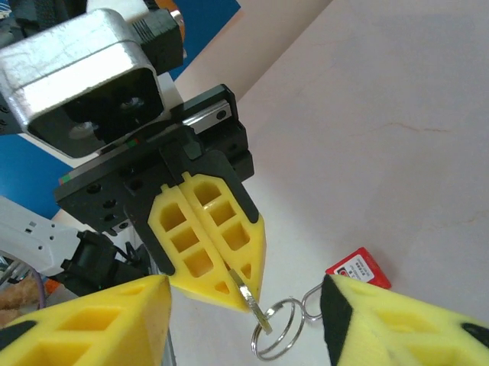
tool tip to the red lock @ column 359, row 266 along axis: 14.3 centimeters
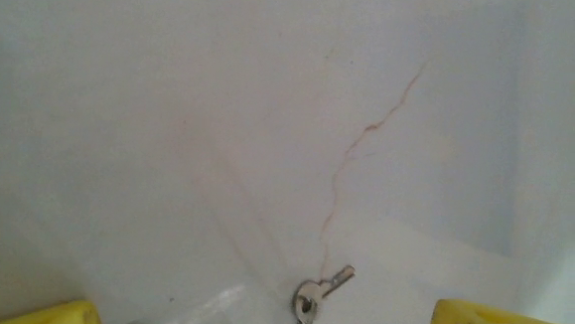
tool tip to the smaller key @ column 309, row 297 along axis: 4.1 centimeters
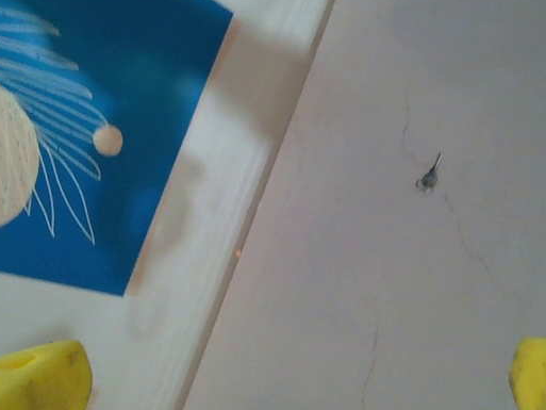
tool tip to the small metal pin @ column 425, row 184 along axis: 28.4 centimeters
